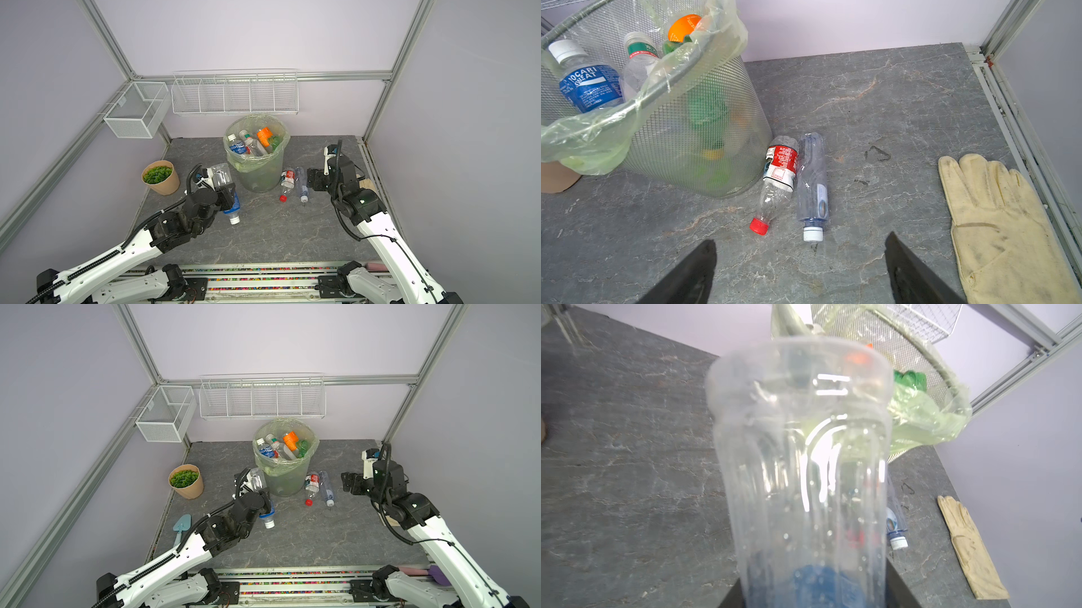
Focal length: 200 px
Q1. What's the forward offset of the cream glove at column 993, row 227 from the fingertips along the tool axis? Measure in cm.
A1. 14.7

Q2. Could you tell me how far to the left or right the cream glove at column 993, row 227 is from the fingers? Measure in cm. Count right as positive.
A2. +29.4

